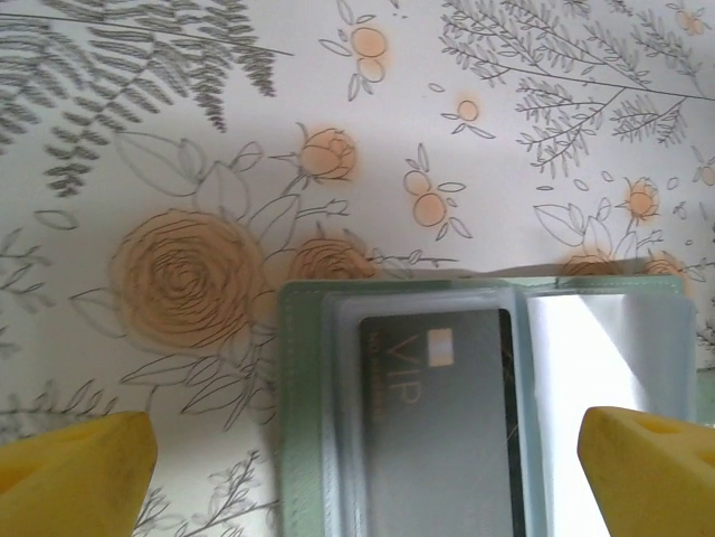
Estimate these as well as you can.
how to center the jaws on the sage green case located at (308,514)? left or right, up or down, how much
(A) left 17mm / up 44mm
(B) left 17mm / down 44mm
(B)
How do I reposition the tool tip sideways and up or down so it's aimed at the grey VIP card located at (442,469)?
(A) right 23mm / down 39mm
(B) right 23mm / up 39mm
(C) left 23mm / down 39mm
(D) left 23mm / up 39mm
(A)
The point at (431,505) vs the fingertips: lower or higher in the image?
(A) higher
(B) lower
(B)
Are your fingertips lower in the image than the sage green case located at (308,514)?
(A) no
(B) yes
(A)
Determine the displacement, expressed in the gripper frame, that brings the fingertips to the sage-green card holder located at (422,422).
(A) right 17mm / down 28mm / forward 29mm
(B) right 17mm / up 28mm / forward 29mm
(A)
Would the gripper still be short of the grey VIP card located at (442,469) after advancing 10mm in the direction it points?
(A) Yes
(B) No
(A)
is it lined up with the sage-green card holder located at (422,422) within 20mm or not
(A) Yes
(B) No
(B)
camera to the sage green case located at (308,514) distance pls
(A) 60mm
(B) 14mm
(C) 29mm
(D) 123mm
(D)
